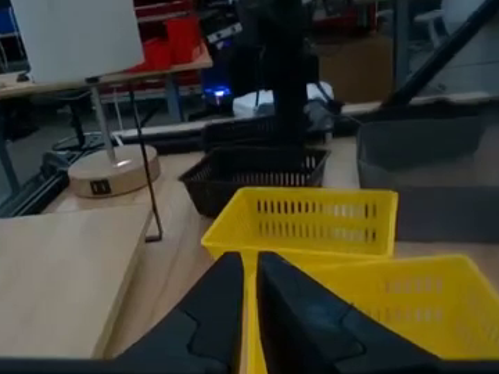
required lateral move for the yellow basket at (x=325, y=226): Right
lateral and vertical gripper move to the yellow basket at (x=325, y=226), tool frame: Right by 10 centimeters; down by 12 centimeters
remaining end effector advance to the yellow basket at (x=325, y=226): 31 centimeters
